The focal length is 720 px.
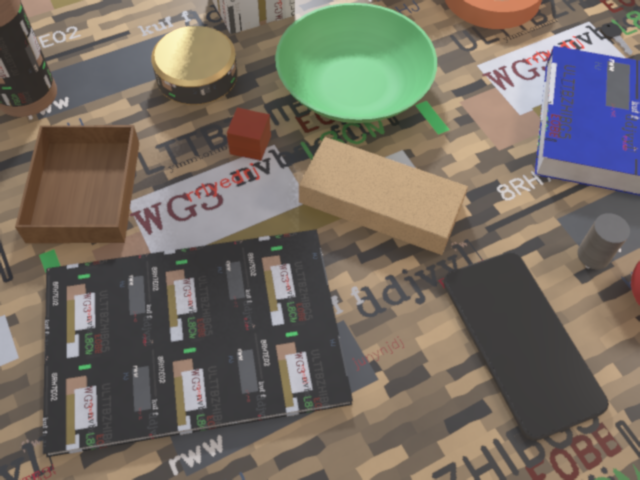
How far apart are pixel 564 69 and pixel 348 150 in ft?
0.813

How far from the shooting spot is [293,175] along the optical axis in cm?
68.9

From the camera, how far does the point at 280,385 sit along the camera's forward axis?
56.8cm

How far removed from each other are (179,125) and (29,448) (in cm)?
33.4

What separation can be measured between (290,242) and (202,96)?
0.628 feet

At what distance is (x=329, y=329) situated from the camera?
23.39 inches

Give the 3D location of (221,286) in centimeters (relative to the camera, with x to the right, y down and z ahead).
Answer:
(-8.4, 4.0, 61.4)

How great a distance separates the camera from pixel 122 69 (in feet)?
2.488

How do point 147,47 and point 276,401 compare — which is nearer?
point 276,401

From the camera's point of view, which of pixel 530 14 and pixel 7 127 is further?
pixel 530 14

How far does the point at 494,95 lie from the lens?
748 mm

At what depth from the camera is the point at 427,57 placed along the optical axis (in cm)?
73.2

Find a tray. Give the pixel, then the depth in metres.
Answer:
[79, 184], 0.676 metres

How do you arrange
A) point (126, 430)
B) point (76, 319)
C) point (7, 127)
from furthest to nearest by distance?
point (7, 127) → point (76, 319) → point (126, 430)

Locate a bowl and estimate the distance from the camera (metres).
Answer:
[356,62], 0.764 metres

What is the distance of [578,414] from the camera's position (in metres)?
0.561

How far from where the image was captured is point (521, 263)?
632 mm

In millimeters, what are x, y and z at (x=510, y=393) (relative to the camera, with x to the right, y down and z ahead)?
(152, 122, 569)

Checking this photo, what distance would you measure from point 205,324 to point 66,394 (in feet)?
0.395
